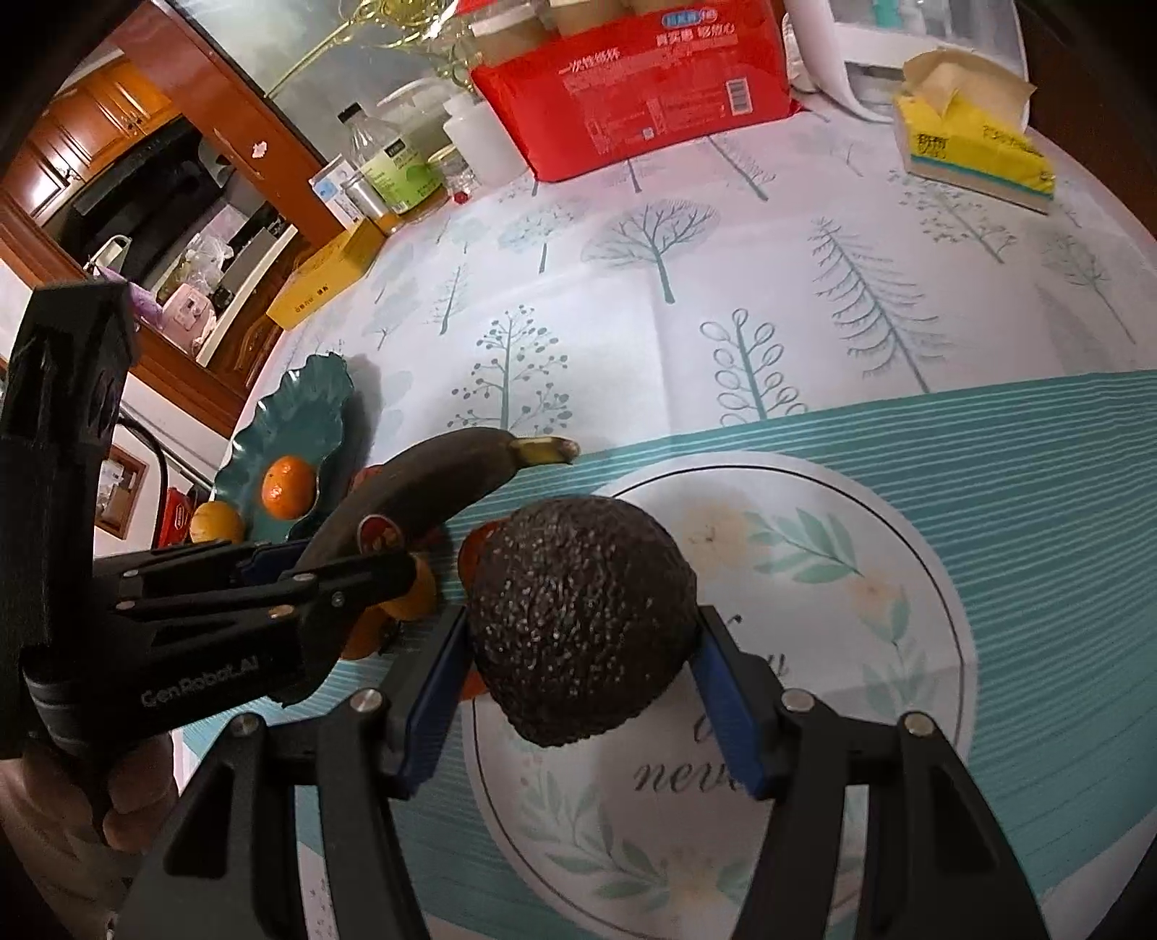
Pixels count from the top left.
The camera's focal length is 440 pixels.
1. Picture-wise, does getting the white plate @ (628,827) to the dark green scalloped plate @ (299,419) require moving it down or up?
up
2. to bring the dark green scalloped plate @ (299,419) to the white plate @ (628,827), closer to camera or farther from camera?
closer
3. Horizontally, relative to the yellow box @ (351,252), is the white plate @ (628,827) left or right in the picture?
right
